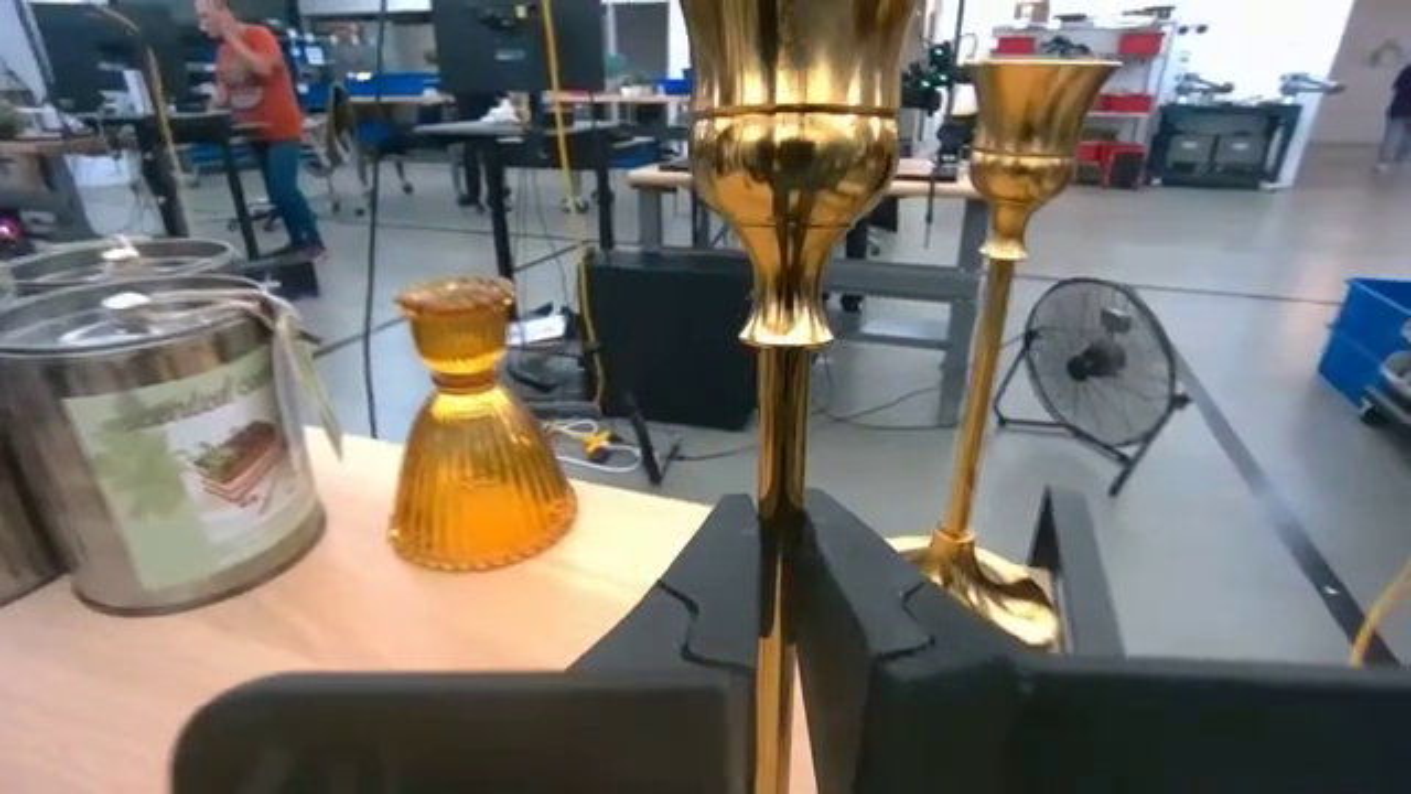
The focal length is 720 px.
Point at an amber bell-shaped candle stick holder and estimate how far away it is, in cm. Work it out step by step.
Pixel: (488, 503)
Edge pixels: (482, 279), (482, 567)
Apparent span = 567 - 279 = 288 px
Real span ≈ 10.1 cm
Distance from the camera = focal length · real span / apparent span = 720 · 10.1 / 288 = 25.2 cm
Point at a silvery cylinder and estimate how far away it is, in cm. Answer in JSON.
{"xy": [159, 444], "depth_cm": 20.7}
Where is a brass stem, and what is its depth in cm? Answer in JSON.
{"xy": [953, 541], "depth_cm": 21.8}
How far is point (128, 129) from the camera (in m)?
3.661
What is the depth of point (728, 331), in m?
2.391
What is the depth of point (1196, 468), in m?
2.274
